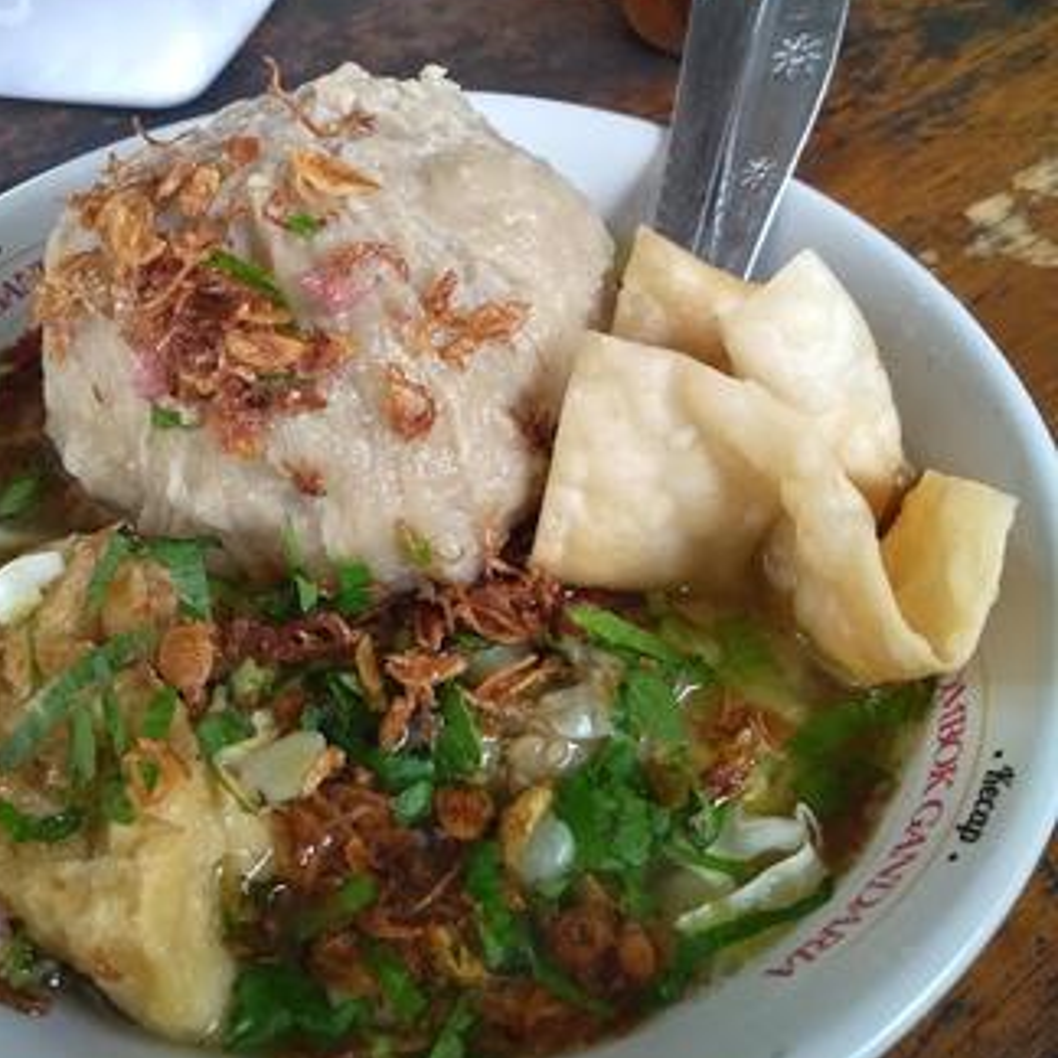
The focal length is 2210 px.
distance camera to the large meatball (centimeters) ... 39.4
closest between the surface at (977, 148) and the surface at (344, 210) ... surface at (344, 210)
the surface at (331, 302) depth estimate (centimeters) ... 39.3
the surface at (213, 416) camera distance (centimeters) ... 39.6
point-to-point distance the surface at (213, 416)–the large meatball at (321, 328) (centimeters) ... 2.5
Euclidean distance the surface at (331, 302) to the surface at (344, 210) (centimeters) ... 1.7
